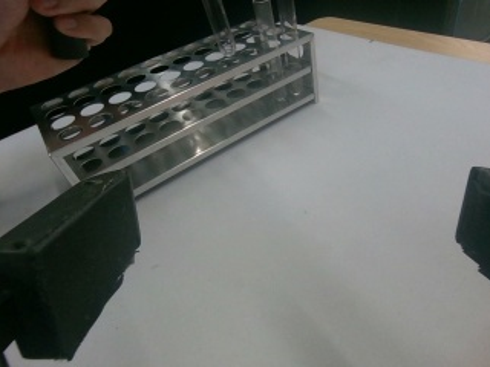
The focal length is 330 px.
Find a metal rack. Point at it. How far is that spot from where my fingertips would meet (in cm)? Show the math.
Where the fingertips would meet: at (300, 202), depth: about 11.2 cm
Metal rack: at (167, 126), depth: about 28.7 cm
Forward = object depth - fingertip depth = 28.7 - 11.2 = 17.5 cm
Right of the fingertips: about -10.0 cm
Down from the fingertips: about -5.6 cm
Distance = sqrt(forward^2 + right^2 + down^2) = sqrt(17.5^2 + (-10.0)^2 + (-5.6)^2) = 20.9 cm
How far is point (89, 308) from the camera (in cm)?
6.9
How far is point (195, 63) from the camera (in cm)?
30.3
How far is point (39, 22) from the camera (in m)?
0.24
